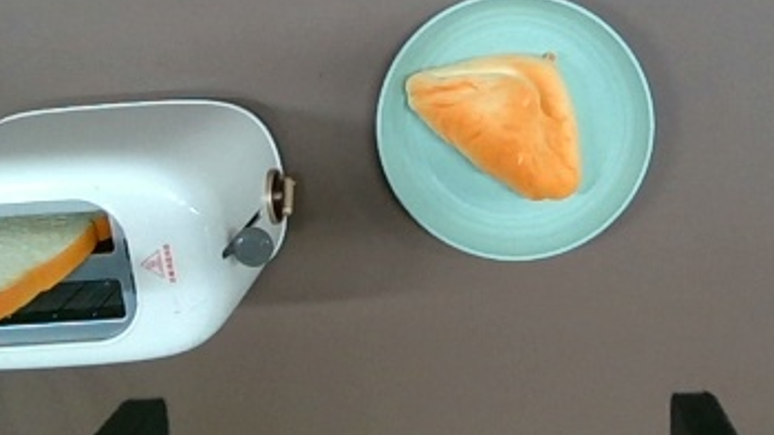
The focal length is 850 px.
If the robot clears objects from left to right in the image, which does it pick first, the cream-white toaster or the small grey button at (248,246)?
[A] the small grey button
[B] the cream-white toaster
B
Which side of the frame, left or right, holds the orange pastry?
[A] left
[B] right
B
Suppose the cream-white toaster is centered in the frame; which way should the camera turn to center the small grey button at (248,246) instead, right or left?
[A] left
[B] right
B
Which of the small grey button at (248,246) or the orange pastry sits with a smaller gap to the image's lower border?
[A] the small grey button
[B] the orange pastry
A
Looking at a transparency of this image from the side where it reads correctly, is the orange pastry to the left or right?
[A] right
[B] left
A
